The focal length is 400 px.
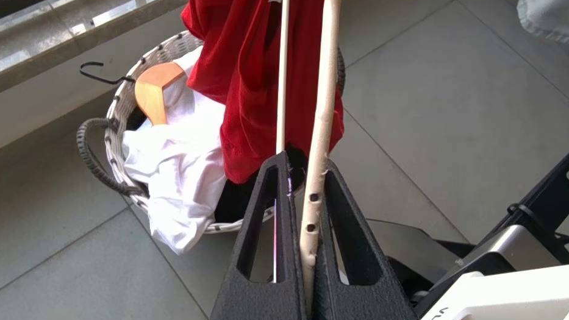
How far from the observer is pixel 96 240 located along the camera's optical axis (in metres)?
0.86

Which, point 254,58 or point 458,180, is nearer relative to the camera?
point 254,58

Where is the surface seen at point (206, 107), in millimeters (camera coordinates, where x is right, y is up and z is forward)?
(-130, 87, 665)

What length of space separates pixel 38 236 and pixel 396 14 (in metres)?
1.15

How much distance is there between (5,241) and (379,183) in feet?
2.88

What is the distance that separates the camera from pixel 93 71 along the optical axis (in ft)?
2.77

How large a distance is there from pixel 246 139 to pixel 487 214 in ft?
2.69

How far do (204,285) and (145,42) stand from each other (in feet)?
1.82

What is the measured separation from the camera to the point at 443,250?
72.0 cm

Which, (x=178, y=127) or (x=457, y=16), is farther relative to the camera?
(x=457, y=16)

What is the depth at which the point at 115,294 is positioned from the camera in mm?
821

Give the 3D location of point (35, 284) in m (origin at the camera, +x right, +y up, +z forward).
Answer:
(-0.527, -0.265, 0.802)

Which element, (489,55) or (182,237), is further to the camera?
(489,55)

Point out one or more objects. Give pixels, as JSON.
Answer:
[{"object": "wooden hanger", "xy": [155, 88]}]

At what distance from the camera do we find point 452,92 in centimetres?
117.4

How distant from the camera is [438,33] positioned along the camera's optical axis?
125.4 cm

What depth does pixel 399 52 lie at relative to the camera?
120.1cm

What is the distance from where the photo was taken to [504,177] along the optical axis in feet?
3.58
